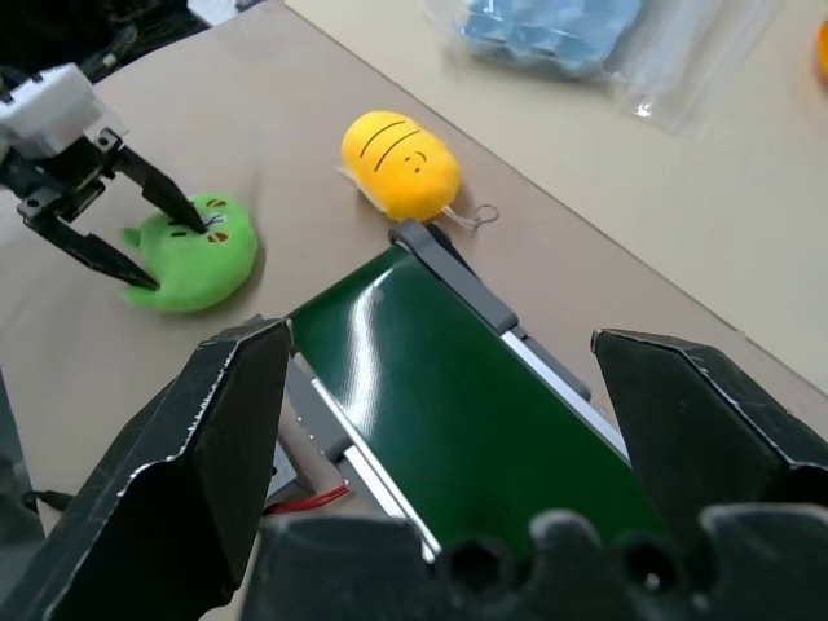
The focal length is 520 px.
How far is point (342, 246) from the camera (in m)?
0.367
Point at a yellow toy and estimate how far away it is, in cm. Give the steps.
Position in the image: (404, 168)
Opposite edges: (382, 211), (448, 149)
Size in pixels = √((448 − 382)² + (211 − 149)²) = 91 px
Real size ≈ 6.1 cm
Depth = focal length × real size ÷ size in pixels = 520 × 6.1 ÷ 91 = 34.9 cm
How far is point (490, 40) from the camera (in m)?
0.440
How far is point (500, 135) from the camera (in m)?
0.410
